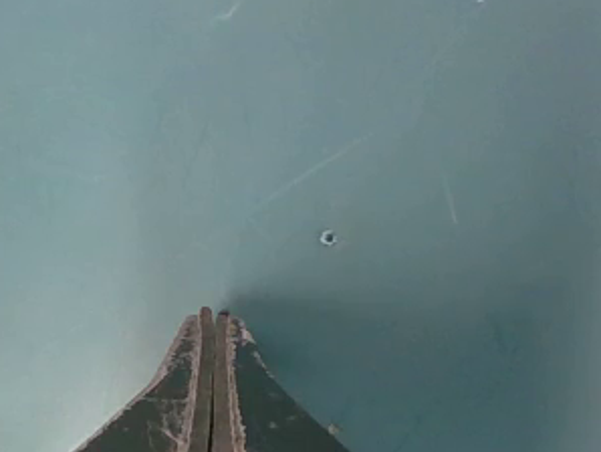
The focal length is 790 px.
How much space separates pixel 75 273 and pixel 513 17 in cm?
9.9

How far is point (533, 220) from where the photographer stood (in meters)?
0.143

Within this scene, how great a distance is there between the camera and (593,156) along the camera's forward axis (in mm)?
142

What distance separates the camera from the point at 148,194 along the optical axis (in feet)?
0.526

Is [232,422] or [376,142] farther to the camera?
[376,142]

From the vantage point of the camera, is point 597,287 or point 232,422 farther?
point 597,287

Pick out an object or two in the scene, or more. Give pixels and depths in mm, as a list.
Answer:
- teal box (392, 45): 151 mm

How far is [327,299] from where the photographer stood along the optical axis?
15.0 centimetres

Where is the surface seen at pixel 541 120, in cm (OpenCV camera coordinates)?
(4.2, -1.9, 14.4)

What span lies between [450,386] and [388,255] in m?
0.026

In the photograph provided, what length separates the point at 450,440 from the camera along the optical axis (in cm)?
14.3

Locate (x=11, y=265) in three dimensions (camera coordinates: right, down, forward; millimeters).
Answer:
(-63, 9, 166)

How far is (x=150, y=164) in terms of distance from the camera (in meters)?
0.161

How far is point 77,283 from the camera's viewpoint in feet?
0.532

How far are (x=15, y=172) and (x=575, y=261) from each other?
114mm

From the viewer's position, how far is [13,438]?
0.163 meters

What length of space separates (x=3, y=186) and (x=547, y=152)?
0.366 ft
